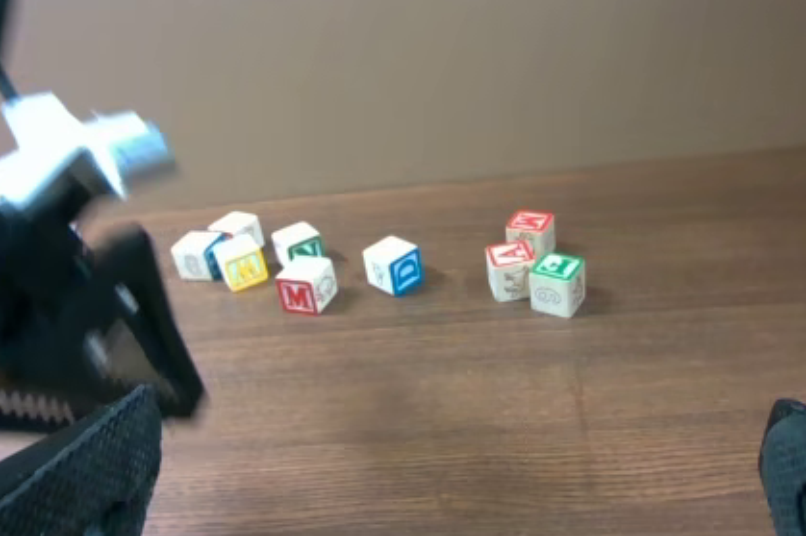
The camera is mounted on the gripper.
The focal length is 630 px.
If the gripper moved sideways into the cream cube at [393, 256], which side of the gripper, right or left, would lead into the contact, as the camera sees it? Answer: left
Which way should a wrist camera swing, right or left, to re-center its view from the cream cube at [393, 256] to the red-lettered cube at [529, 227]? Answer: right
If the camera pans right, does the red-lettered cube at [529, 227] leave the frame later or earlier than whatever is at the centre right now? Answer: later
